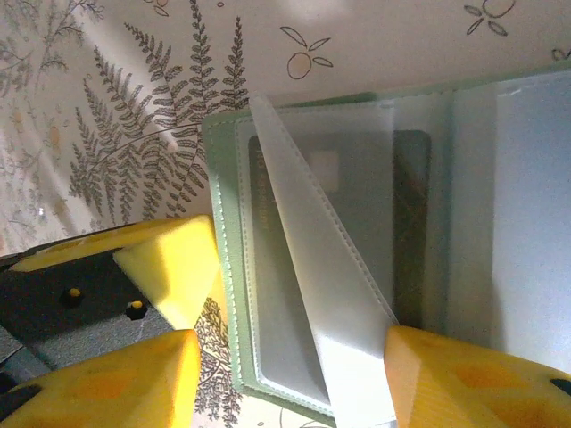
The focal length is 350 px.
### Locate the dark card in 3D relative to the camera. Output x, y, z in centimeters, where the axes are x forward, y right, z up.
(8.9, 3.2, -0.3)

